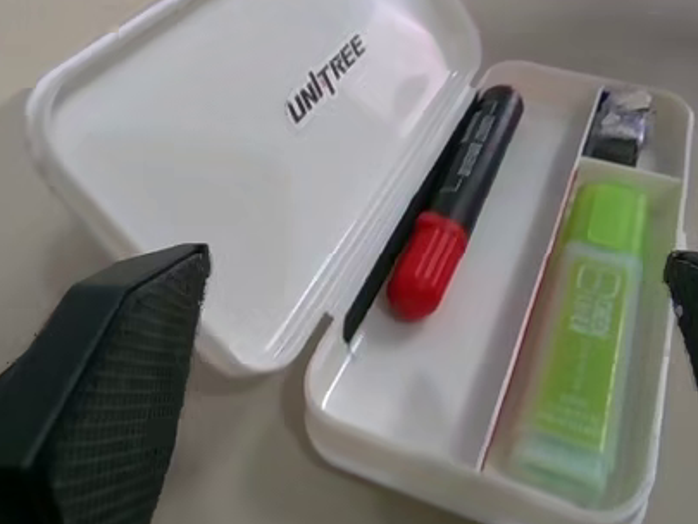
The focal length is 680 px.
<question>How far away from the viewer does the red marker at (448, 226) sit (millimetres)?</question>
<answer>215 millimetres.</answer>
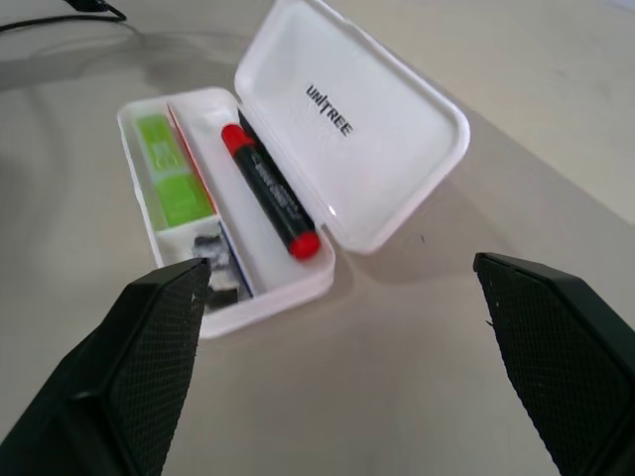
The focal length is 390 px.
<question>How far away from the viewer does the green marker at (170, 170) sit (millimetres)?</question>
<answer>259 millimetres.</answer>
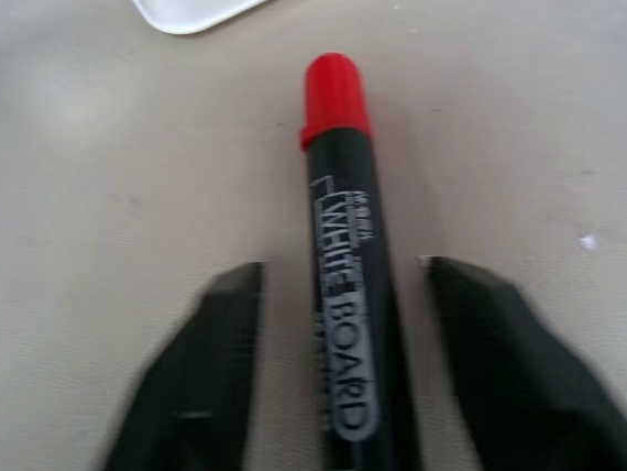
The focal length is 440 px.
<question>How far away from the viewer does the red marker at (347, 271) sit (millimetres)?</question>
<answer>88 millimetres.</answer>
